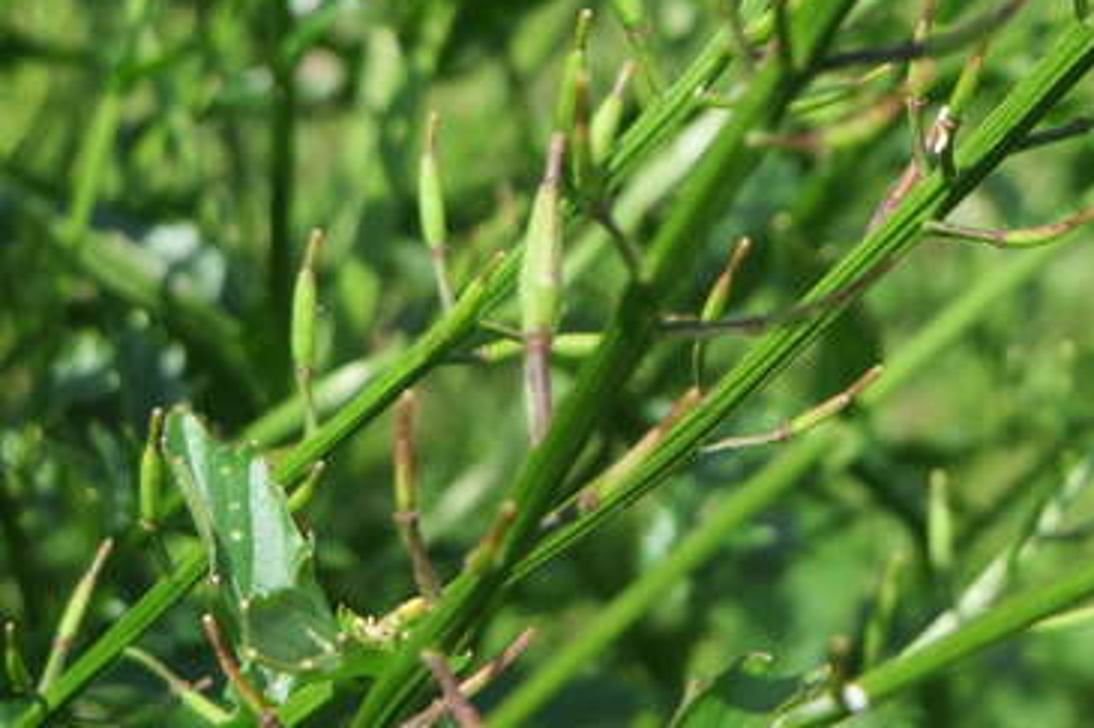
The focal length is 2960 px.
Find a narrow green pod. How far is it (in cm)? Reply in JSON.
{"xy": [544, 289], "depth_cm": 17.5}
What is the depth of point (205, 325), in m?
0.308
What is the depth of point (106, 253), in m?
0.309
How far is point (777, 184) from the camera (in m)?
0.342
